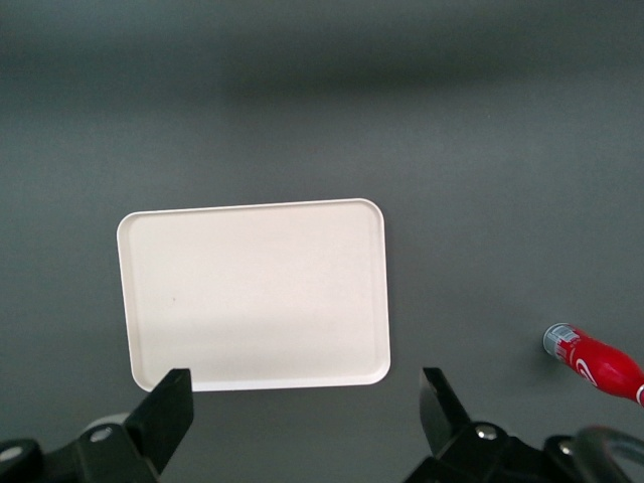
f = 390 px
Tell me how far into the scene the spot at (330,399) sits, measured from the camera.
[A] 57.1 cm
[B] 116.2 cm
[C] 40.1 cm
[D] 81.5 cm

[A] 57.1 cm

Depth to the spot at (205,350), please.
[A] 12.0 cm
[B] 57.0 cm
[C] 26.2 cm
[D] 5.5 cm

[B] 57.0 cm

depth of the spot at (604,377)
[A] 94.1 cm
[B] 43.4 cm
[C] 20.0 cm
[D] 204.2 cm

[B] 43.4 cm

